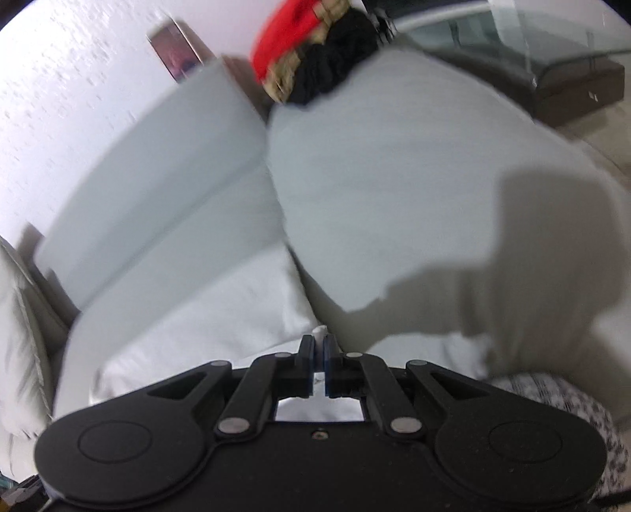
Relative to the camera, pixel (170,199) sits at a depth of 55.6 cm.
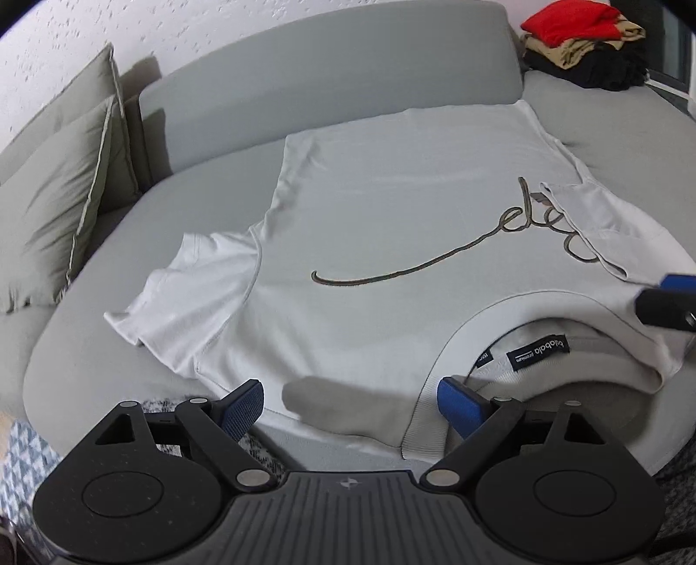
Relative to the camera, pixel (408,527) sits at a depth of 4.7 cm.
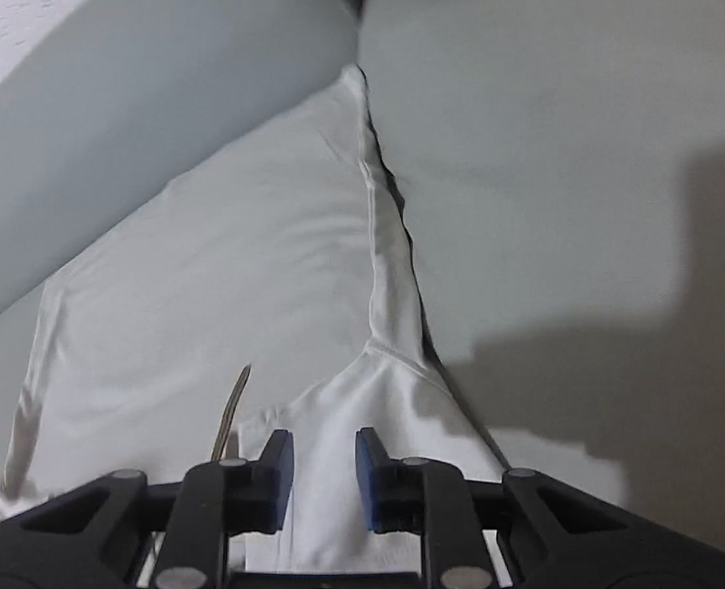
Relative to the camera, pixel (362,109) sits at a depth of 40.4 cm.
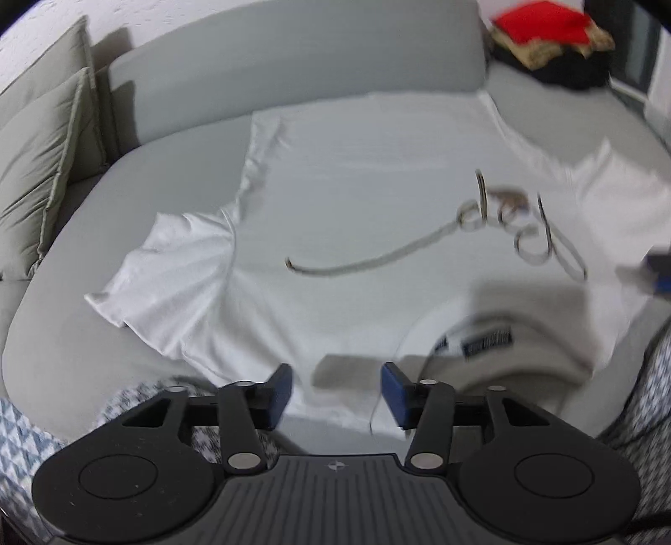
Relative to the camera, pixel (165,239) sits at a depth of 30.9 cm.
